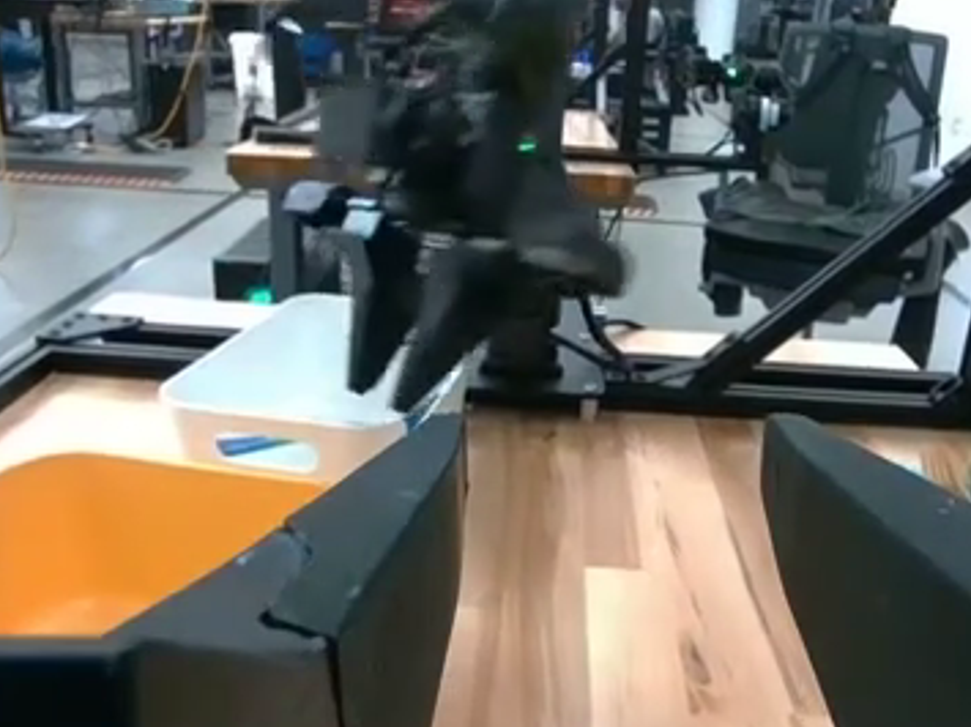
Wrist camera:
Where does the yellow bin at (86, 531) sit laterally compared with the fingertips? Give it in centimetres.
left by 23.3 centimeters

How much should the hand move up or down, in its own frame, to line up with the yellow bin at (86, 531)? Give it in centimetres.
down by 19.5 centimeters

Looking down the gripper's axis, how far ahead of the tips is the yellow bin at (86, 531)? Give it in centimetres.
about 26.6 centimeters

